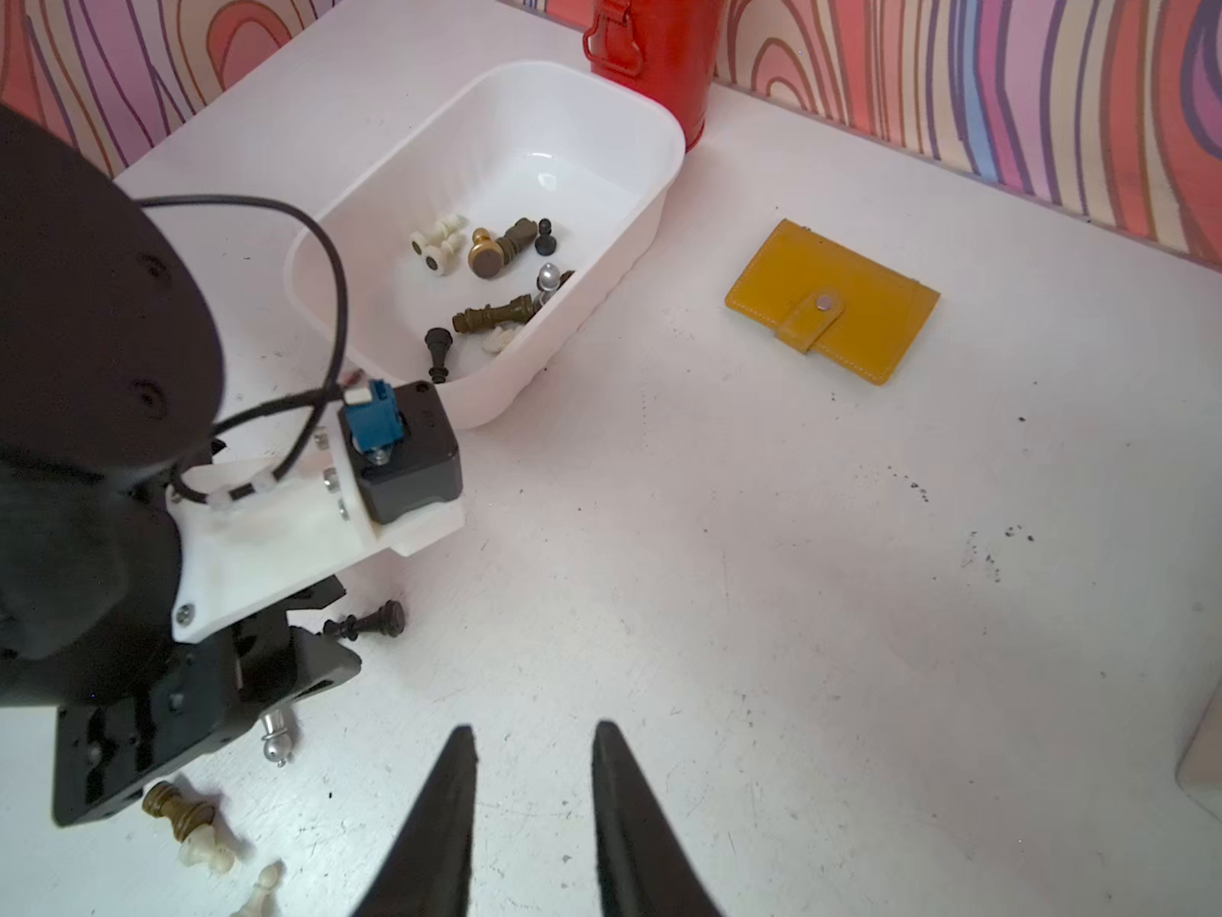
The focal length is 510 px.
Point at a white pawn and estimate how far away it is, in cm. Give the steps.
Location: (447, 224)
Edge pixels: (412, 248), (459, 214)
Size in the image = sqrt((459 - 412)**2 + (248 - 214)**2) = 58 px
Actual size ~ 4.6 cm
Distance from the camera = focal length * actual size / size in the image = 510 * 4.6 / 58 = 40.4 cm
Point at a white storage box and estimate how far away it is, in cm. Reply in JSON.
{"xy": [544, 141], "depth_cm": 40.8}
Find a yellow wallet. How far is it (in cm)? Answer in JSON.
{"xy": [839, 307], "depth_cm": 31.7}
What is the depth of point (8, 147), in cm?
7.8
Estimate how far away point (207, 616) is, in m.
0.15
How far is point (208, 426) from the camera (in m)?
0.10
